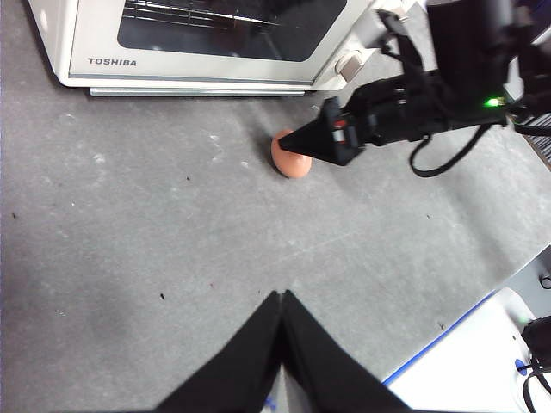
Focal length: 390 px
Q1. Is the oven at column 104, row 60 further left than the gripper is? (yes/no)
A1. Yes.

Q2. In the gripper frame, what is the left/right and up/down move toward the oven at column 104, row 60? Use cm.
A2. 15.3 cm to the left, then 7.1 cm up.

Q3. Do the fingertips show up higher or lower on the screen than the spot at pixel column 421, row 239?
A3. Lower.

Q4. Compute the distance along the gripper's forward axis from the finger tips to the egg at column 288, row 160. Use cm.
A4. Around 32.2 cm.

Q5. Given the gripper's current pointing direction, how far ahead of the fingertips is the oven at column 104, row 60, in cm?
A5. Around 25.4 cm.

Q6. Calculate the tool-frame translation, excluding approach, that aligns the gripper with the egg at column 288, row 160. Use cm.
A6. 0.7 cm to the right, then 3.3 cm down.

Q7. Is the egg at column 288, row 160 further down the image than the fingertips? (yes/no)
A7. No.

